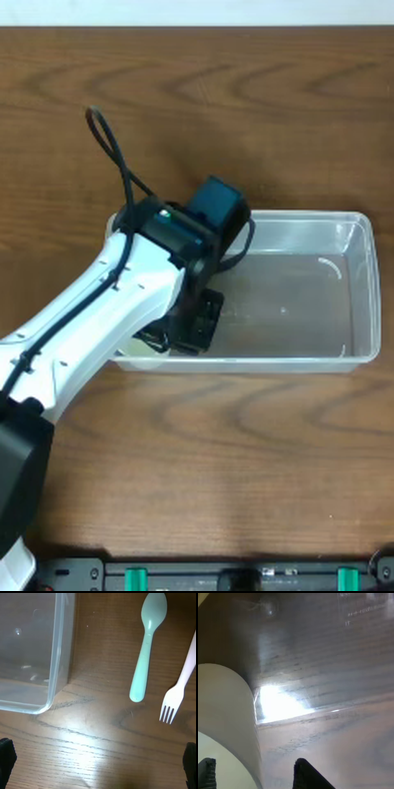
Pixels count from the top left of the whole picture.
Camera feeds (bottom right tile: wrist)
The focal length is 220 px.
Input: Tell me the distance from the viewpoint to the spot at pixel column 313, row 703.
Output: Approximately 0.164 metres.
Input: At what distance from the camera does the container floor at pixel column 359, row 636 appear?
Output: The camera is 0.146 metres from the container floor at pixel column 359, row 636.
Input: how far is the container floor at pixel column 359, row 636 from the spot at pixel column 389, row 754 in real life
Output: roughly 0.103 metres
Input: Judging from the image, how far is the spot at pixel column 296, row 712 from the spot at pixel column 260, row 600?
Output: Approximately 0.081 metres.
Input: Can you tell if the spot at pixel column 296, row 712 is more than 0.07 metres away from the camera? (Y/N)
Output: Y
Input: I need to know if the spot at pixel column 260, row 600 is closer than 0.056 metres to the camera. (Y/N)
Output: N
